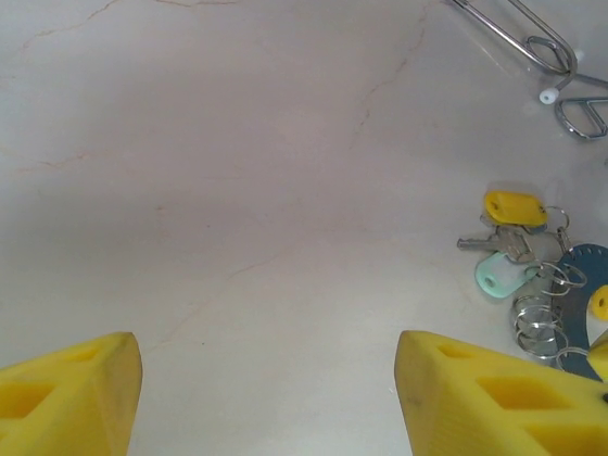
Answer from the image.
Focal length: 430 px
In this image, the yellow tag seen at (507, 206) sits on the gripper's right.
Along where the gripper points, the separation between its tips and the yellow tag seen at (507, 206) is 16.9 centimetres.
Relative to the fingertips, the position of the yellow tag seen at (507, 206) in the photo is higher.
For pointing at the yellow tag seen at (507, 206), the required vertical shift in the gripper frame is down.
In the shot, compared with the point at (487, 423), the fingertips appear higher.
